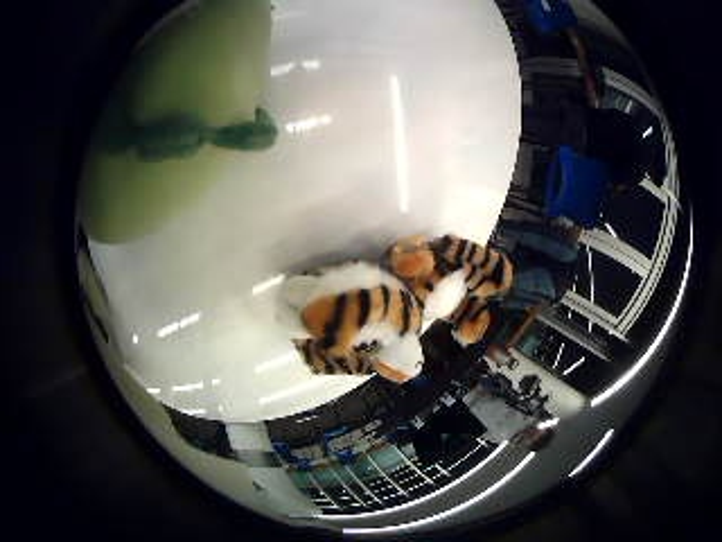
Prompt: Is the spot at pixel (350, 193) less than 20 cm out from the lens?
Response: yes

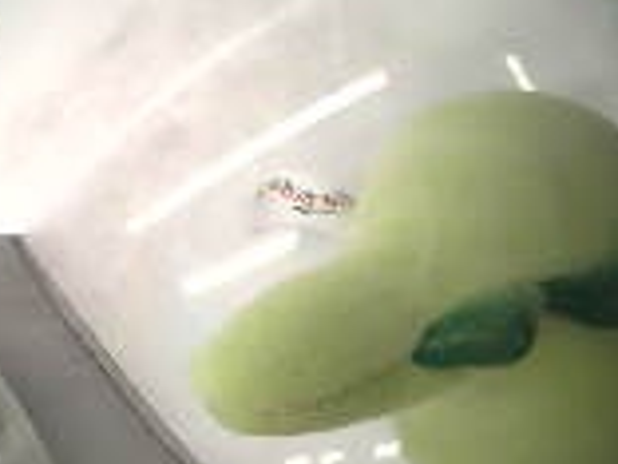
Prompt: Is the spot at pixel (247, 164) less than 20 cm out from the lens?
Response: yes

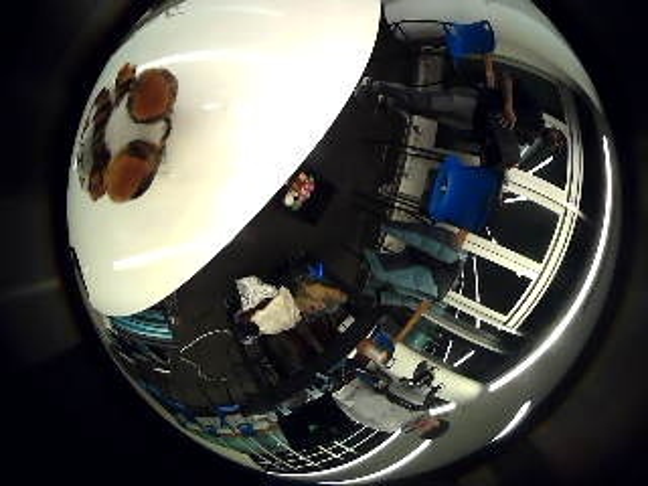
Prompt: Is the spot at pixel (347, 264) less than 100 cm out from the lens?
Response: no

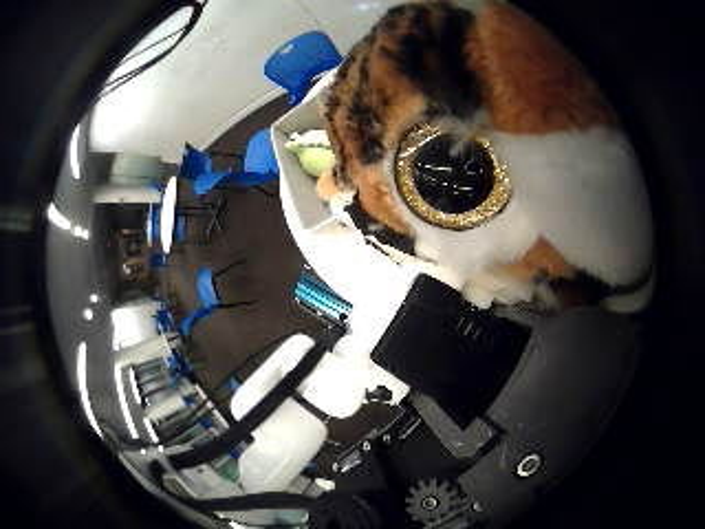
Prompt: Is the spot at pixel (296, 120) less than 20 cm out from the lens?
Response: no

